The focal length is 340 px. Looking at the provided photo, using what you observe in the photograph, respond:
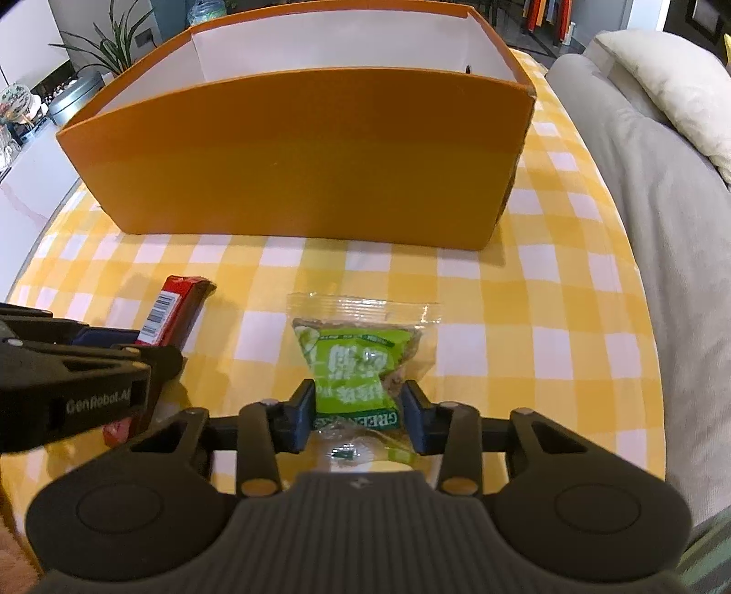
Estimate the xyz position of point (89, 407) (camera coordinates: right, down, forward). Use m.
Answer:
(-0.087, 0.032, 0.081)

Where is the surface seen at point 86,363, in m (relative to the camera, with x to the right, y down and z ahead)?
(-0.096, 0.019, 0.090)

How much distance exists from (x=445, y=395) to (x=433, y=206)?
102 mm

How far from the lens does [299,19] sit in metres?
0.241

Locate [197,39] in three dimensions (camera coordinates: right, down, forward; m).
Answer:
(-0.178, -0.293, 0.253)

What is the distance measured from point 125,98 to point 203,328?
0.219 metres

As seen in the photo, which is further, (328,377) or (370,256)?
(370,256)

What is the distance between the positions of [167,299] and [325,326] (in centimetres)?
11.4

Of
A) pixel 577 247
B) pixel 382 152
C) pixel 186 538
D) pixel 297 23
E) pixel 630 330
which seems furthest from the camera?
pixel 297 23

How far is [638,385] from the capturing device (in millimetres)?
158

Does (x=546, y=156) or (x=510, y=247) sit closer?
(x=510, y=247)

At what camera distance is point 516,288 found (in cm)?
19.5

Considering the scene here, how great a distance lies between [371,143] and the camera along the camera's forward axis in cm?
15.0

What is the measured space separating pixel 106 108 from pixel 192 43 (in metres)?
0.148

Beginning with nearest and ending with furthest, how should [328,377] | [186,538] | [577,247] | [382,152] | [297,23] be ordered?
[186,538] → [328,377] → [382,152] → [577,247] → [297,23]

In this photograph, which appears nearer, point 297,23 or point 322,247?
point 322,247

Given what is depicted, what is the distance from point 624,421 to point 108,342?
29.7 centimetres

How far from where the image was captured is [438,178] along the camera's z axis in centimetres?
16.4

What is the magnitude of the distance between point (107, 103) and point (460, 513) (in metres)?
0.326

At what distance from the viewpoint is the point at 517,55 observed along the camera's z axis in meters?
0.417

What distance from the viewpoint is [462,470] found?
6.3 centimetres

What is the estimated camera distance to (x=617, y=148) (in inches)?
15.41

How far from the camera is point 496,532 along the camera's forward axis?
0.043m
